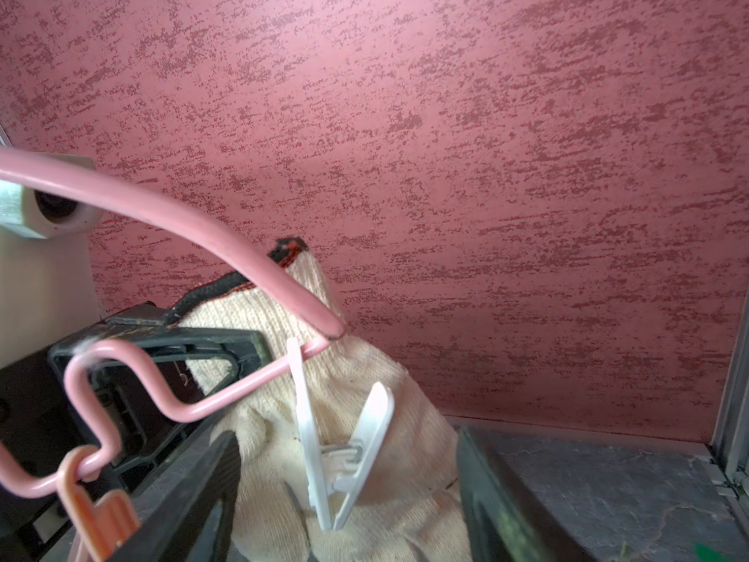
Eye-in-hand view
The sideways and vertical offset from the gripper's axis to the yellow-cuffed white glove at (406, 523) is 2.9 centimeters right and 9.5 centimeters down.
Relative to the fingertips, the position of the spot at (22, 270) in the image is higher.
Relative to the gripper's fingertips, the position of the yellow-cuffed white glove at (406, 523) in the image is lower.
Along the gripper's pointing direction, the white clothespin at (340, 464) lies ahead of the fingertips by 2.1 centimeters.
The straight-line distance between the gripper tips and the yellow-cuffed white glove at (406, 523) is 10.4 centimeters.
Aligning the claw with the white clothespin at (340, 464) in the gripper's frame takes 0.3 centimeters left and 3.8 centimeters down.
